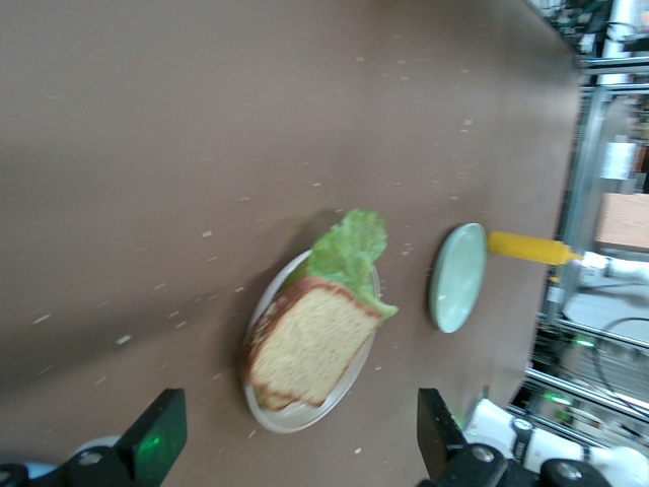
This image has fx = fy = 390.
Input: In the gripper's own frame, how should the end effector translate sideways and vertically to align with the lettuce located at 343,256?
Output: Shift 24 mm to the right and 38 mm up.
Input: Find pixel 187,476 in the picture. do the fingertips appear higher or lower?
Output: The fingertips are higher in the picture.
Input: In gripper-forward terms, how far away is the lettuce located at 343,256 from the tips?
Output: Looks like 196 mm.
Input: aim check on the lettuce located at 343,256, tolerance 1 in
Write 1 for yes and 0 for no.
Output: 0
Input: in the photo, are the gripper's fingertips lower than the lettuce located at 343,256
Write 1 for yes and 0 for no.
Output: 1.
